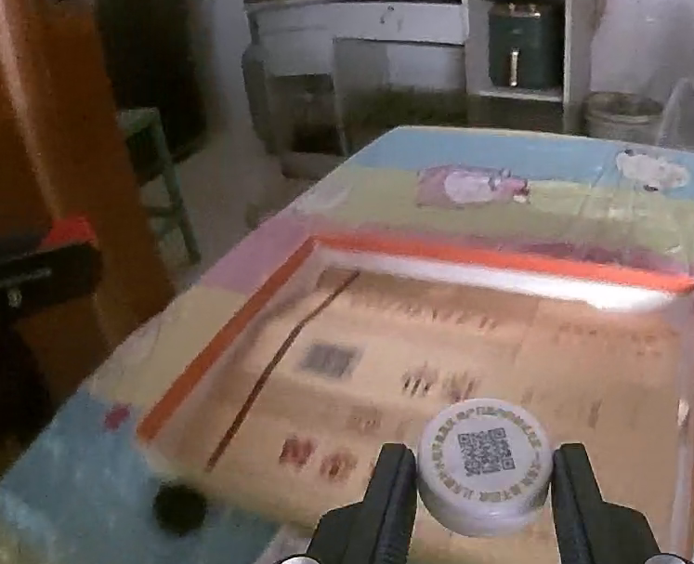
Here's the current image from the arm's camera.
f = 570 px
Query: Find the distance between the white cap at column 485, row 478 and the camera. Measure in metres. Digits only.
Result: 0.111
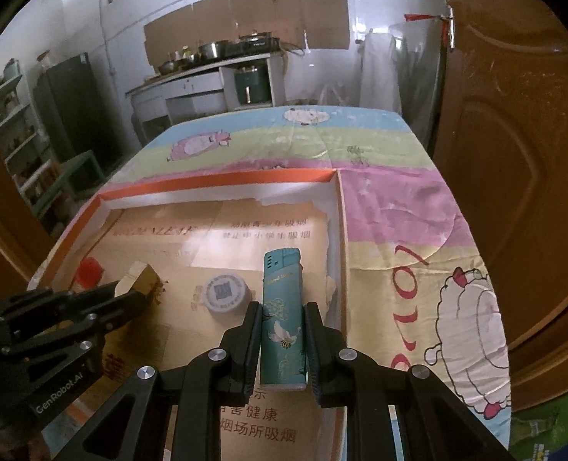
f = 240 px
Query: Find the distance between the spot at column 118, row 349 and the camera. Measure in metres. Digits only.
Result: 0.128
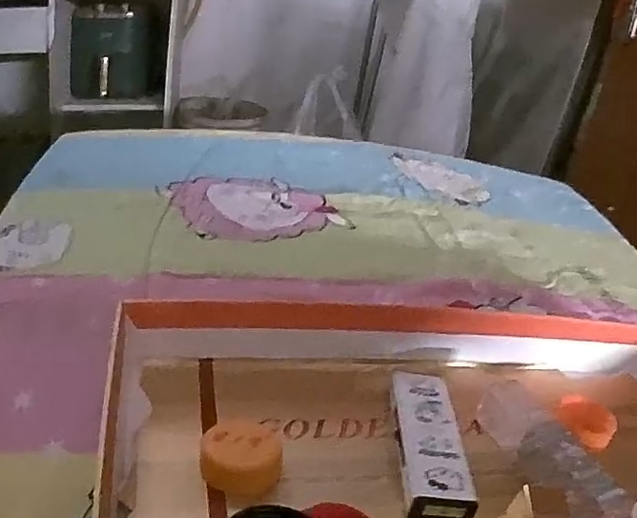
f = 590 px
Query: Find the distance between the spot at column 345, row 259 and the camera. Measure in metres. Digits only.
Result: 0.363
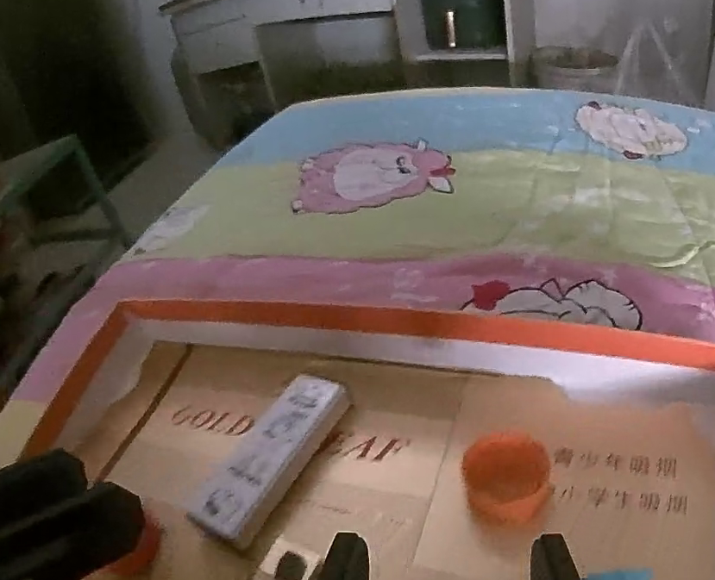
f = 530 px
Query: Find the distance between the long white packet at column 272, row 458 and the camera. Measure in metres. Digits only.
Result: 0.186
